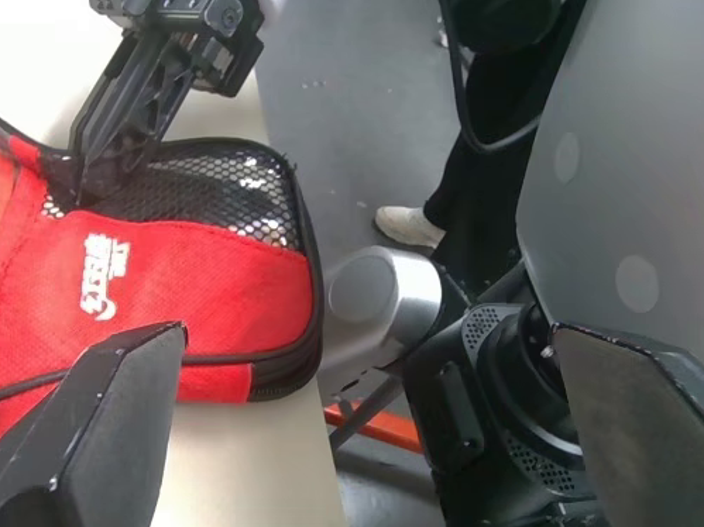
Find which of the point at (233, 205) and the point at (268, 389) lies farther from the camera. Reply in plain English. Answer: That would be the point at (233, 205).
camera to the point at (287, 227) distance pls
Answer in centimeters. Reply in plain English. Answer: Its depth is about 23.7 cm.
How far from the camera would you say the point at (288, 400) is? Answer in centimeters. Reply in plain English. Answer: Somewhere near 21.2 cm.
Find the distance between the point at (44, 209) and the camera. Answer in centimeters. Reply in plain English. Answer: Roughly 20.9 cm from the viewpoint.
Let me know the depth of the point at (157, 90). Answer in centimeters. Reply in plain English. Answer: The point at (157, 90) sits about 21.9 cm away.
